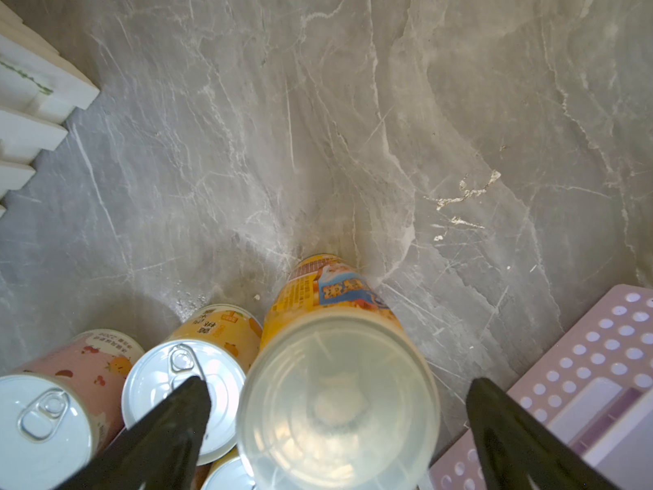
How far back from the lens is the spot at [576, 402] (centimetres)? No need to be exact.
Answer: 18
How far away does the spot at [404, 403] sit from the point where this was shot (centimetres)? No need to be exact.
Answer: 9
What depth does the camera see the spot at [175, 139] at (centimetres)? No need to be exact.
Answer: 21
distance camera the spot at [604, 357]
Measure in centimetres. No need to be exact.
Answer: 19
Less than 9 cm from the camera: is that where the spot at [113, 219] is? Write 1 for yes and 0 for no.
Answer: 0
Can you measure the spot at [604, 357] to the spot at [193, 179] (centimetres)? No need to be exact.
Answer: 33
